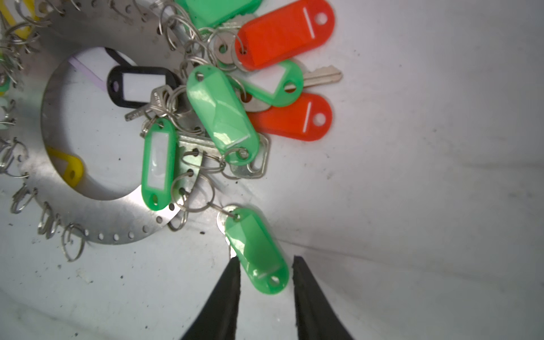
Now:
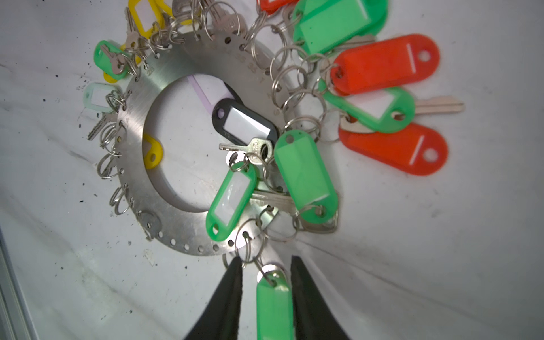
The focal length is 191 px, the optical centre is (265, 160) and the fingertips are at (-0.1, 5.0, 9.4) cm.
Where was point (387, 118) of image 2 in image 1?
[280, 92]
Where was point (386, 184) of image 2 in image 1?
[286, 157]
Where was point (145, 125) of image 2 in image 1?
[47, 137]
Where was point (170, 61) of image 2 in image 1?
[44, 51]
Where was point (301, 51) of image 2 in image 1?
[189, 22]
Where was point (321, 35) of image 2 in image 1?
[204, 9]
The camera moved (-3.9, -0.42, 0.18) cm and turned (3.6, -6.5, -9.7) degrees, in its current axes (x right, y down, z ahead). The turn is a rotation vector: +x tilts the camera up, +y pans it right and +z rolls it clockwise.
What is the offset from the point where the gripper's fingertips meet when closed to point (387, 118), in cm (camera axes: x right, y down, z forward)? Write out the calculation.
Same point in image 1: (280, 92)
Lens distortion: small
With the camera's turn undone = (280, 92) rotated by (-3.6, 6.5, 9.7) degrees = (312, 109)
Disparity in x = 312 - 387 = -75 px
Pixels from centre = 312 - 265 = 47 px
Depth = (focal length * move right - pixels from centre * move ahead) / disparity = (191 * (-3.9) - 47 * 0.18) / (-75) = (-744.9 - 8.46) / (-75) = -753.36 / (-75) = 10.0 cm
Right of the camera = (x - centre x) * depth / focal length = (387 - 265) * 10.0 / 191 = 6.4 cm
Down from the camera = (y - centre y) * depth / focal length = (118 - 160) * 10.0 / 191 = -2.2 cm
From the fingertips = (right, down, depth) - fingertips = (6.4, -2.2, 10.0) - (-0.1, 5.0, 9.4) = (6.5, -7.2, 0.6) cm
If I closed now, would that point be between the fingertips? no
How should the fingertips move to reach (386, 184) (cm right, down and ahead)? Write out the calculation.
Same point in image 1: (286, 157)
Lens distortion: small
With the camera's turn undone = (286, 157) rotated by (-3.6, 6.5, 9.7) degrees = (307, 175)
Disparity in x = 307 - 386 = -79 px
Pixels from centre = 307 - 265 = 42 px
Depth = (focal length * move right - pixels from centre * move ahead) / disparity = (191 * (-3.9) - 42 * 0.18) / (-79) = (-744.9 - 7.56) / (-79) = -752.46 / (-79) = 9.5 cm
Right of the camera = (x - centre x) * depth / focal length = (386 - 265) * 9.5 / 191 = 6.0 cm
Down from the camera = (y - centre y) * depth / focal length = (184 - 160) * 9.5 / 191 = 1.2 cm
From the fingertips = (right, down, depth) - fingertips = (6.0, 1.2, 9.5) - (-0.1, 5.0, 9.4) = (6.1, -3.8, 0.1) cm
If I closed now, would that point be between the fingertips? no
